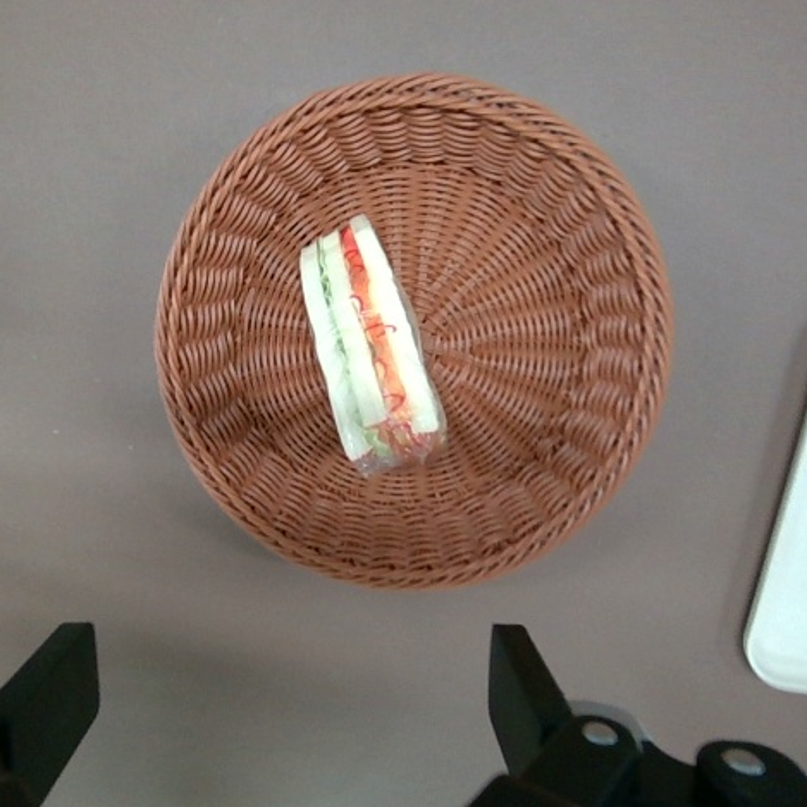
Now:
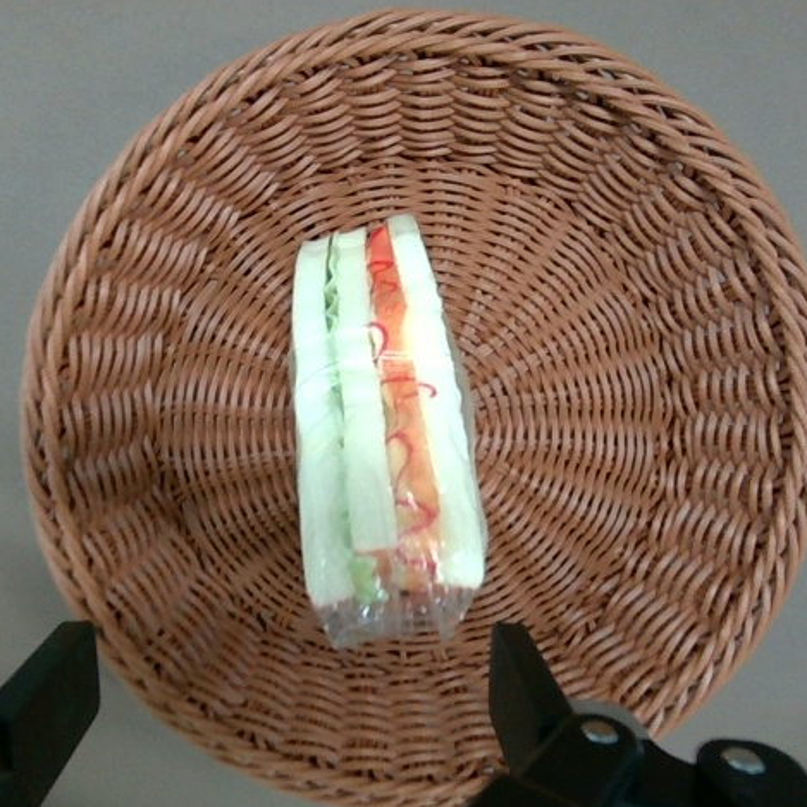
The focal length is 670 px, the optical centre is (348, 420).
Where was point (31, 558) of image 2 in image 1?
[189, 492]
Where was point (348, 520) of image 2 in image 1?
[358, 413]
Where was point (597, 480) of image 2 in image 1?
[536, 351]
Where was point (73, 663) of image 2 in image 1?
on the gripper
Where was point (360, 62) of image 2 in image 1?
[304, 132]
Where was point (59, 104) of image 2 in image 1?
[124, 200]
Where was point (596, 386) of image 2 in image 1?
[517, 288]
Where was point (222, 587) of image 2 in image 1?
[311, 480]
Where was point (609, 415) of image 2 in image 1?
[533, 305]
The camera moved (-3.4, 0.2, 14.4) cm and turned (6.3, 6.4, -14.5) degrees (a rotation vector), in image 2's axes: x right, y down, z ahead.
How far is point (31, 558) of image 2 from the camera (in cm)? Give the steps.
In image 1: (189, 492)
Lens distortion: small
Without the rotation = (189, 492) rotated by (-6.3, -6.4, 14.5) degrees = (82, 516)
Disparity in x = 82 - 31 = 51 px
Pixels from centre = 82 - 348 = -266 px
Depth = (focal length * move right - pixels from centre * move ahead) / disparity = (670 * (-3.4) - (-266) * 14.4) / 51 = (-2278 - (-3830.4)) / 51 = 1552.4 / 51 = 30.4 cm
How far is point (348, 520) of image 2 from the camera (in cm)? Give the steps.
In image 1: (358, 413)
Lens distortion: small
Without the rotation = (358, 413) rotated by (-6.3, -6.4, 14.5) degrees = (276, 480)
Disparity in x = 276 - 348 = -72 px
Pixels from centre = 276 - 348 = -72 px
Depth = (focal length * move right - pixels from centre * move ahead) / disparity = (670 * (-3.4) - (-72) * 14.4) / (-72) = (-2278 - (-1036.8)) / (-72) = -1241.2 / (-72) = 17.2 cm
